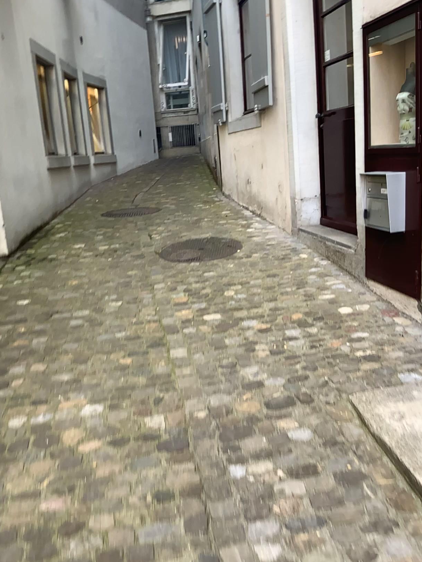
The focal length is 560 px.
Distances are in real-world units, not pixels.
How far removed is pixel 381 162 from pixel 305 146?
150cm

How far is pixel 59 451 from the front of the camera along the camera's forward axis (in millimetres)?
2196

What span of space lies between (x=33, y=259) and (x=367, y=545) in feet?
13.2

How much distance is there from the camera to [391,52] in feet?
10.5

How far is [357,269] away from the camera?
11.9 ft

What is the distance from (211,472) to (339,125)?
3265 millimetres

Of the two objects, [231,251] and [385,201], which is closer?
[385,201]

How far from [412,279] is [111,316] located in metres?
1.79

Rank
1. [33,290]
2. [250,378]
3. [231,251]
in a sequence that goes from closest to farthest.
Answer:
[250,378] < [33,290] < [231,251]

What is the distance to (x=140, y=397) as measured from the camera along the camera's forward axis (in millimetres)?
2541

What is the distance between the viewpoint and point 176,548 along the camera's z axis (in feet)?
5.56

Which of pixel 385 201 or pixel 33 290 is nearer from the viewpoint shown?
pixel 385 201

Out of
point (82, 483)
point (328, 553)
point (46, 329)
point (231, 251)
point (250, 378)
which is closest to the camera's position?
point (328, 553)

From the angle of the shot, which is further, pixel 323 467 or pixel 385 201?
pixel 385 201

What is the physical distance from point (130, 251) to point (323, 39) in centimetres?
237

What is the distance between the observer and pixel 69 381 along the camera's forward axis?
2736 mm

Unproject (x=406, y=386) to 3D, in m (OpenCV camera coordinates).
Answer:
(0.84, 0.45, 2.38)

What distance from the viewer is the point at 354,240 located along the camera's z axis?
12.4 feet

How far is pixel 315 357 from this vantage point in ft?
8.94

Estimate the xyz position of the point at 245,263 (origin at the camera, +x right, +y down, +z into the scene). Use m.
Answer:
(0.26, -0.13, 4.25)

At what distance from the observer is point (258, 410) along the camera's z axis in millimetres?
2356

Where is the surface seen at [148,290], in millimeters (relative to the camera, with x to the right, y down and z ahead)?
(-439, 65, 3894)

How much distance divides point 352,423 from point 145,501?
86 centimetres
